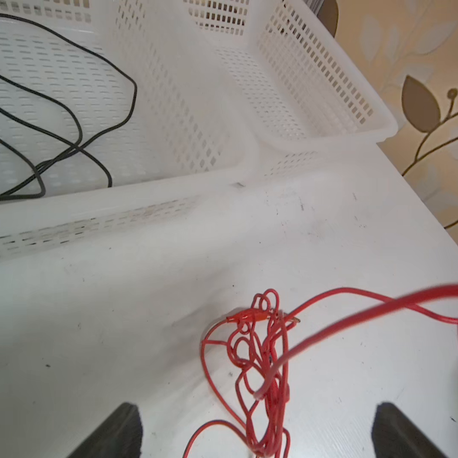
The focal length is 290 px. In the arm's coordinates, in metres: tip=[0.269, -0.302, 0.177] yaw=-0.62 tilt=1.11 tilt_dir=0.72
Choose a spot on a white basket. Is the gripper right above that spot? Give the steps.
White basket: pixel (183, 148)
Where the gripper would land: (167, 446)
Offset right in the image ~ -0.033 m (measured parallel to the ground, though from here the point appears right of the landing spot)
Offset up in the image ~ 0.255 m
Image right, in the arm's axes = (cos(yaw), sin(yaw)) = (cos(-0.62), sin(-0.62)) = (0.814, -0.581)
Image up, in the arm's axes = (-sin(yaw), cos(yaw)) = (0.581, 0.814)
Move = offset right * image right + offset up * image up = -0.033 * (0.814, -0.581) + 0.255 * (0.581, 0.814) = (0.121, 0.227) m
Target = tip + move = (0.269, -0.302) + (0.121, 0.227) = (0.390, -0.075) m
Distance to move = sqrt(0.121**2 + 0.227**2) = 0.257 m
Lined up (within 0.02 m)? 0.257 >= 0.02, so no
